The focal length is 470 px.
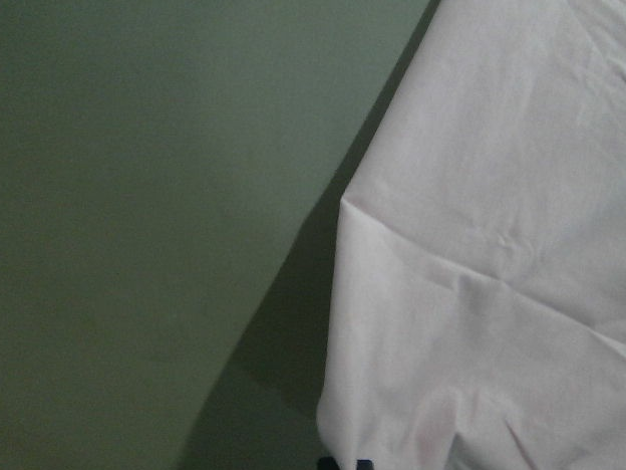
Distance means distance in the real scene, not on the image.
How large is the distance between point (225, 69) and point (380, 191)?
0.09 m

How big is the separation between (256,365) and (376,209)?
0.09 metres

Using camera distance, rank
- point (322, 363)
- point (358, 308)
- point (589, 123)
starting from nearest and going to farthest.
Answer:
1. point (358, 308)
2. point (322, 363)
3. point (589, 123)

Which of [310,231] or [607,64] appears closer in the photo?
[310,231]

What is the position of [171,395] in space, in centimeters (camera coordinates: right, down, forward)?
(-6.1, 6.9, 20.2)

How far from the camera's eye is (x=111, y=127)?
0.20m

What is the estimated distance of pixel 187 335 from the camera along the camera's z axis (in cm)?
20.4

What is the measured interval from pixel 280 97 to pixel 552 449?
204 mm

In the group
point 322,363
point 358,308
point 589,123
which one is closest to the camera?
point 358,308

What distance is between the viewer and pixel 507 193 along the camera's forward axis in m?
0.22

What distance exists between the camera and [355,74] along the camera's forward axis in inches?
8.65

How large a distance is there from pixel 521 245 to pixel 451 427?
0.09 m

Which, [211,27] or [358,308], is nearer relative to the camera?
[358,308]

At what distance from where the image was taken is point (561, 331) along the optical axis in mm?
221

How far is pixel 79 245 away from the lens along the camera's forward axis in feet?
0.66

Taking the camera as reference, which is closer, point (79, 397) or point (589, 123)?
point (79, 397)

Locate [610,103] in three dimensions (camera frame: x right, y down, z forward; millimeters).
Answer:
(151, -67, 236)

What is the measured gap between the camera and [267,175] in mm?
212

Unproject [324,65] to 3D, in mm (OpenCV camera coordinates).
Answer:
(5, -79, 218)

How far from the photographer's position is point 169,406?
0.20m

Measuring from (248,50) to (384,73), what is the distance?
0.07 meters

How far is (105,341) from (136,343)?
0.042 ft

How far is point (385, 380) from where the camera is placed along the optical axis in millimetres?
191
